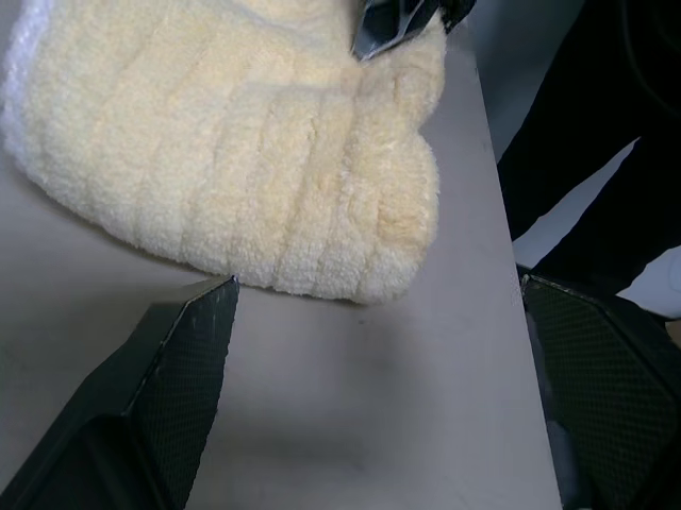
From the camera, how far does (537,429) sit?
138 mm

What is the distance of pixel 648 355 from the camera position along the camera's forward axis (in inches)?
2.51

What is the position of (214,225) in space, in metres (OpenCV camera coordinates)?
(-0.032, -0.009, 0.109)

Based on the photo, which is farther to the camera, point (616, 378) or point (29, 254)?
point (29, 254)

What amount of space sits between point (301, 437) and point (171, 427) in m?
0.049

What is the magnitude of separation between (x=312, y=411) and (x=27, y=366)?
0.229 ft

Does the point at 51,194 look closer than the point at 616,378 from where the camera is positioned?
No

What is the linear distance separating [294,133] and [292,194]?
18 mm

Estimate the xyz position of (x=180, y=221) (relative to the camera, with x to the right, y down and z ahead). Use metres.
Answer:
(-0.041, -0.010, 0.109)

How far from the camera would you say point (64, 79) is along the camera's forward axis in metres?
0.101

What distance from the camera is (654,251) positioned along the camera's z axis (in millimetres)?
672

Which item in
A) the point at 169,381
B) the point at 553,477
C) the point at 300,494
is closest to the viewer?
the point at 169,381

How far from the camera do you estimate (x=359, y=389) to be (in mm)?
121

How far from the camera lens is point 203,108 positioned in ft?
0.382

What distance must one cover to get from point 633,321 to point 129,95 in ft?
0.405

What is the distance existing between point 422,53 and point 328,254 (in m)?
0.098

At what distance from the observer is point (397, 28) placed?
161 mm

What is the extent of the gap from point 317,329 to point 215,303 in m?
0.046

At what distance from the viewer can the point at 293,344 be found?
4.77 inches

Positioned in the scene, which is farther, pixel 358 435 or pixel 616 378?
pixel 358 435

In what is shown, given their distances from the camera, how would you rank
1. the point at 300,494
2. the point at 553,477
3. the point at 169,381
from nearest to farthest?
the point at 169,381 < the point at 300,494 < the point at 553,477

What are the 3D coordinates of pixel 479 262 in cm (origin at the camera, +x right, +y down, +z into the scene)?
(6.0, 0.2, 18.1)

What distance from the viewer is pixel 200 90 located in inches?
4.69
